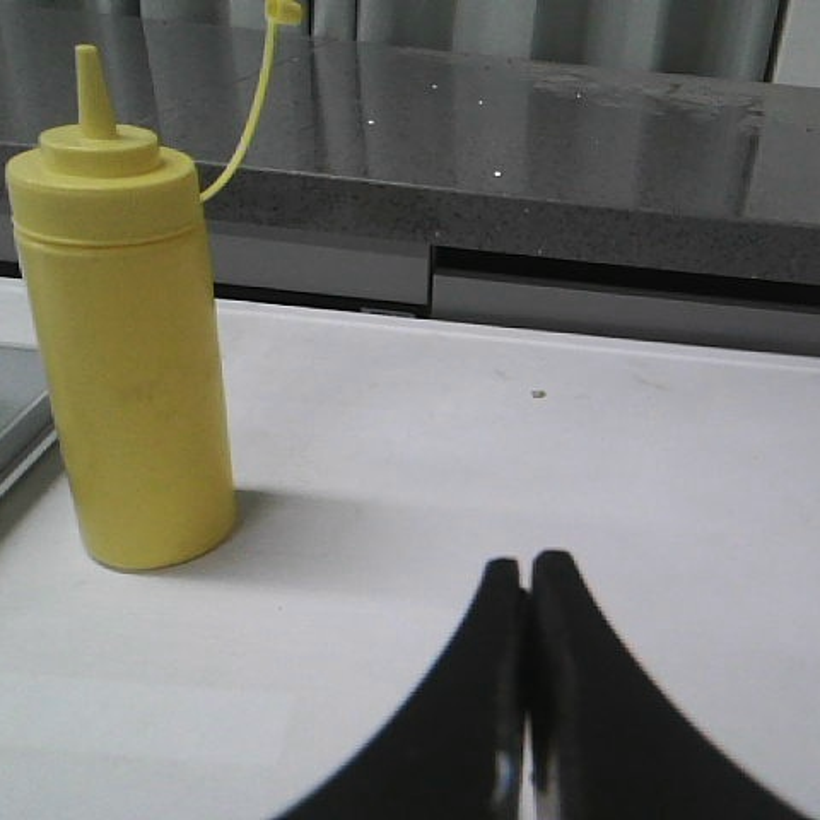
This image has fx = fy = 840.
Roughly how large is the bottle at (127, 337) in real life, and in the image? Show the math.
Physical size ≈ 19.8 cm
Edge pixels: (80, 46), (164, 564)
Size in the image = √((164 − 80)² + (564 − 46)²) = 525 px
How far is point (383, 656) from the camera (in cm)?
32.6
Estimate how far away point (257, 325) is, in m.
0.564
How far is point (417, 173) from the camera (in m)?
0.568
